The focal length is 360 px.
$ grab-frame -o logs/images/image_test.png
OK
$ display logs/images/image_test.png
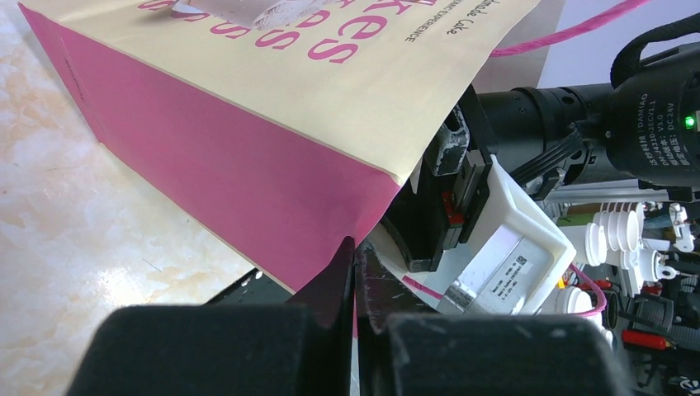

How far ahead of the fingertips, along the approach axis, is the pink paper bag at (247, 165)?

about 1.3 inches

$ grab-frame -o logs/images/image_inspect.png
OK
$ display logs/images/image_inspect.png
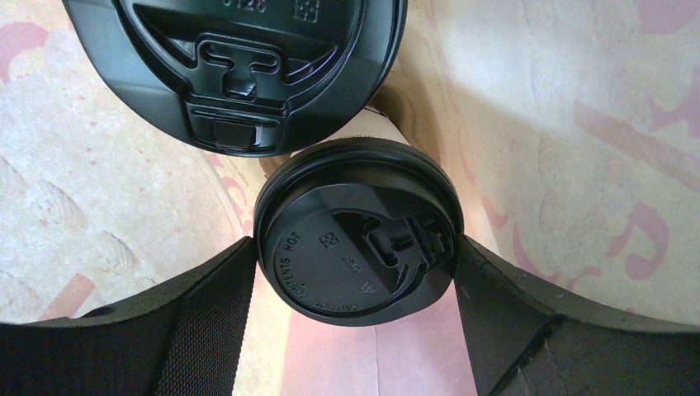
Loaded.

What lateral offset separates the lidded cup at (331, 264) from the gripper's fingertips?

left by 0.4 inches

